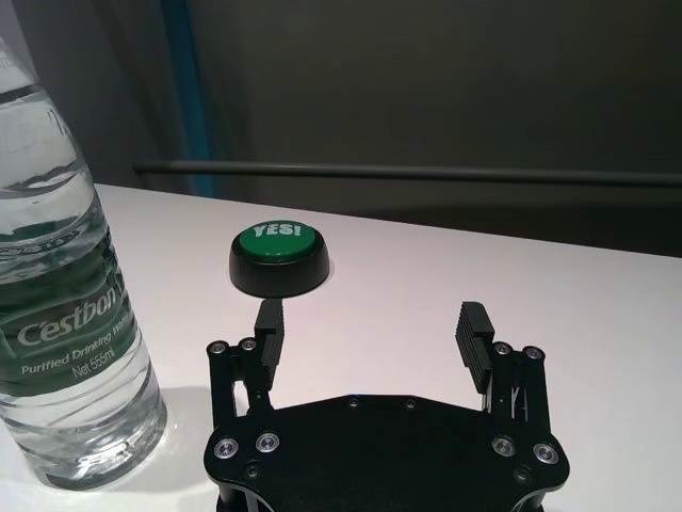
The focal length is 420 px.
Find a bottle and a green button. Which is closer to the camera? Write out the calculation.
Bottle: pixel (83, 410), depth ≈ 18.3 cm
Green button: pixel (275, 240), depth ≈ 35.0 cm
Depths: 18.3 < 35.0
Closer: bottle
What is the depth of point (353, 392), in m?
0.265
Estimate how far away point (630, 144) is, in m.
0.798
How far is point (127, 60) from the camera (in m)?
0.755
